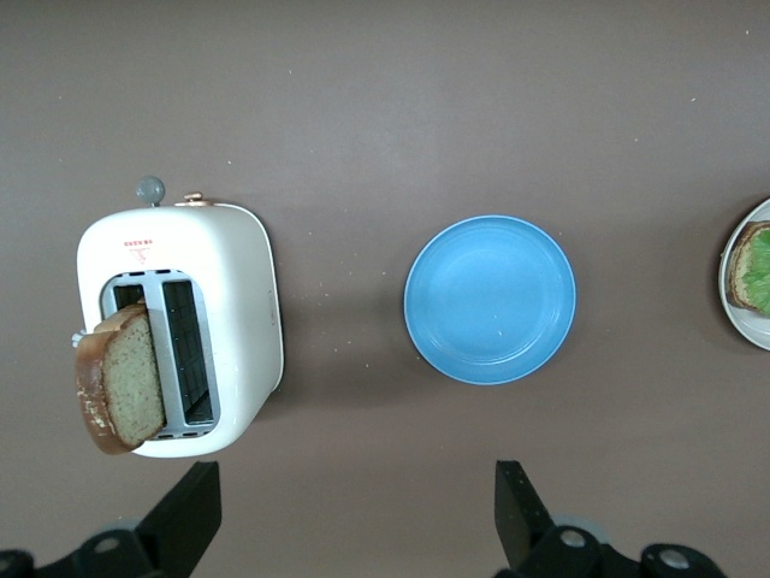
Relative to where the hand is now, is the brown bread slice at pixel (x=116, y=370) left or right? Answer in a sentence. From the hand's current position, the brown bread slice at pixel (x=116, y=370) is to the left.
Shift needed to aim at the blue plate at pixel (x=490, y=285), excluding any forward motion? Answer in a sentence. The horizontal and vertical correction to target the blue plate is 12.9 cm to the right and 3.9 cm up.
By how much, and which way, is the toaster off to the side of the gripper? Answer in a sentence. The lateral move that lines the hand up with the toaster is 15.2 cm to the left.
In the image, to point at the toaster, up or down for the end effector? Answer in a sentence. Seen from the hand camera, aiming at the toaster calls for a shift up.
